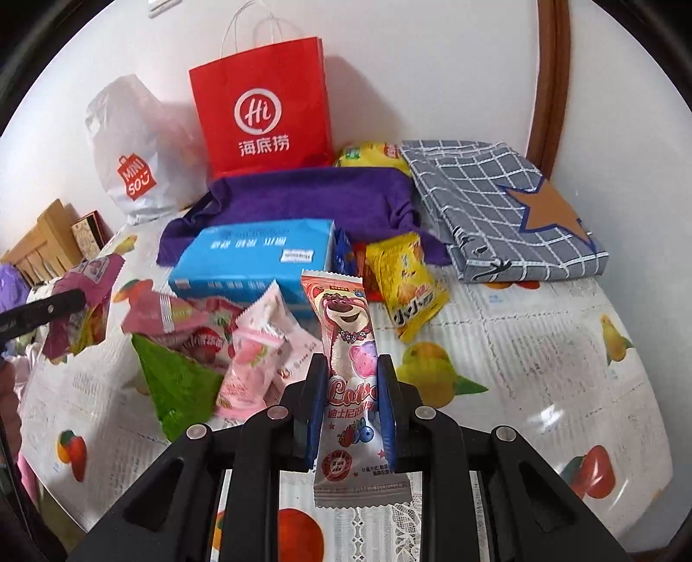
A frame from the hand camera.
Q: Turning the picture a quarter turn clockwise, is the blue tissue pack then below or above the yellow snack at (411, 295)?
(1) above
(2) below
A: (1)
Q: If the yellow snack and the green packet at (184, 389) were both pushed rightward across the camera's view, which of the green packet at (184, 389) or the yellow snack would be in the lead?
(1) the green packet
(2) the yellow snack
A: (2)
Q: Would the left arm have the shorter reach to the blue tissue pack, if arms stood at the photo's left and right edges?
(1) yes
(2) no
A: (1)
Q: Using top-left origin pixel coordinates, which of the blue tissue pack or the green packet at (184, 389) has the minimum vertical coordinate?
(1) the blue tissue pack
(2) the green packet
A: (1)
